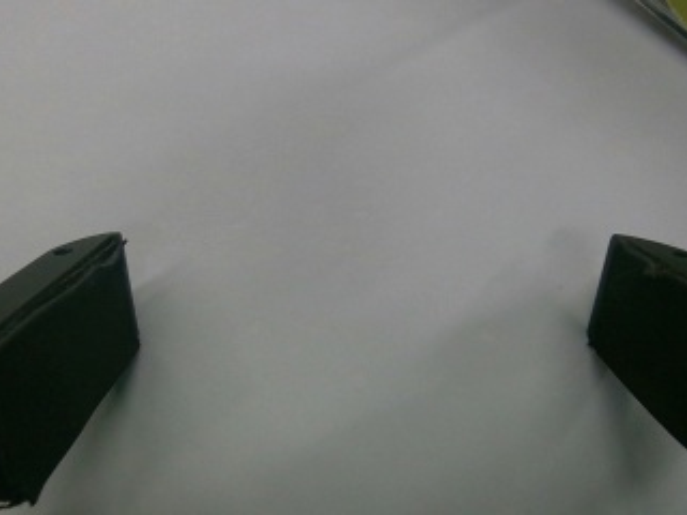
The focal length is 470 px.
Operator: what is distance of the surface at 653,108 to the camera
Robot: About 12.0 cm.
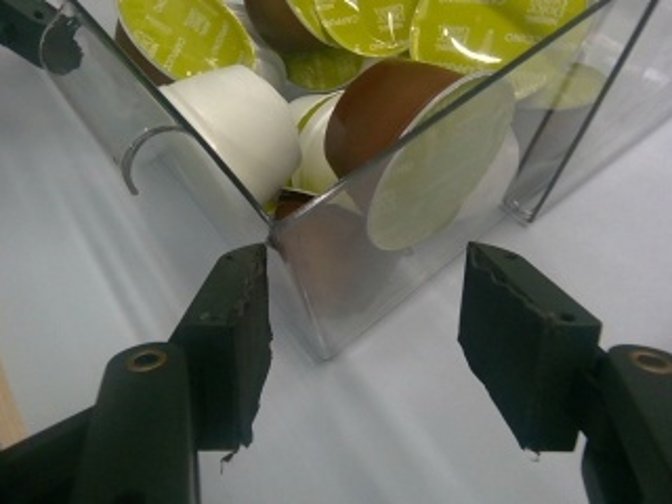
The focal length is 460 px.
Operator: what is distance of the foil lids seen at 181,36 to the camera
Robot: About 16.8 cm.
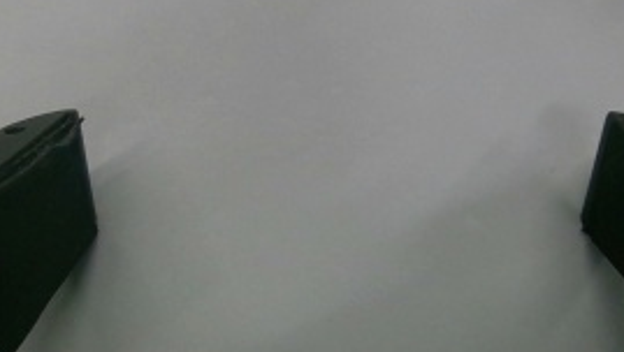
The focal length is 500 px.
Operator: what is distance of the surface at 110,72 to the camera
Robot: About 10.4 cm.
